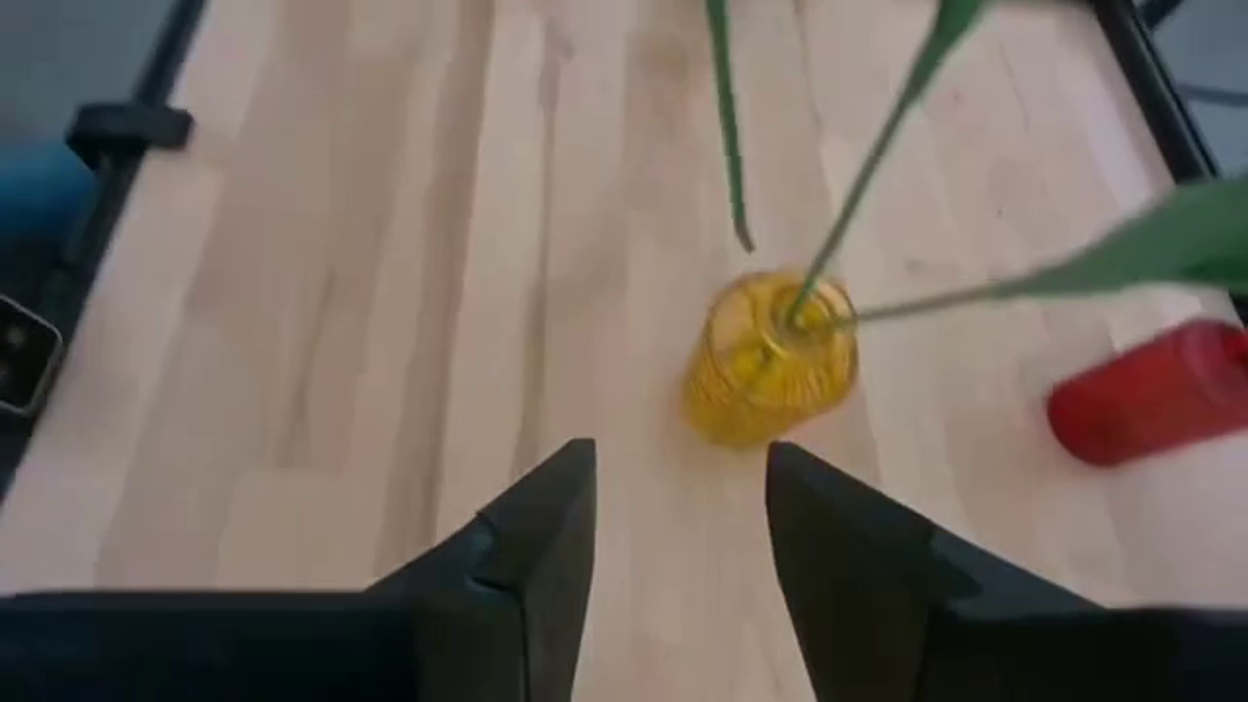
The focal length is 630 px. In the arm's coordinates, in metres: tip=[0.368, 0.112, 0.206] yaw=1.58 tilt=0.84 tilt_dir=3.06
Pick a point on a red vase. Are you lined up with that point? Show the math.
Red vase: pixel (1159, 400)
Spot straight below the gripper: (606, 600)
Offset right in the image ~ 0.278 m
Offset up in the image ~ 0.093 m
Image right, in the arm's axes = (cos(yaw), sin(yaw)) = (cos(1.58), sin(1.58)) = (-0.009, 1.000)
Image up, in the arm's axes = (-sin(yaw), cos(yaw)) = (-1.000, -0.009)
Move = offset right * image right + offset up * image up = 0.278 * (-0.009, 1.000) + 0.093 * (-1.000, -0.009) = (-0.096, 0.277) m
Target = tip + move = (0.368, 0.112) + (-0.096, 0.277) = (0.272, 0.389) m
Length of the move = sqrt((-0.096)**2 + 0.277**2) = 0.293 m
Lined up (within 0.02 m)? 0.293 >= 0.02, so no
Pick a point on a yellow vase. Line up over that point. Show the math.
Yellow vase: pixel (773, 371)
Spot straight below the gripper: (606, 600)
Offset right in the image ~ 0.063 m
Offset up in the image ~ 0.083 m
Image right, in the arm's axes = (cos(yaw), sin(yaw)) = (cos(1.58), sin(1.58)) = (-0.009, 1.000)
Image up, in the arm's axes = (-sin(yaw), cos(yaw)) = (-1.000, -0.009)
Move = offset right * image right + offset up * image up = 0.063 * (-0.009, 1.000) + 0.083 * (-1.000, -0.009) = (-0.084, 0.062) m
Target = tip + move = (0.368, 0.112) + (-0.084, 0.062) = (0.284, 0.174) m
Length of the move = sqrt((-0.084)**2 + 0.062**2) = 0.104 m
Lined up to begin with (within 0.02 m)? 0.104 >= 0.02, so no
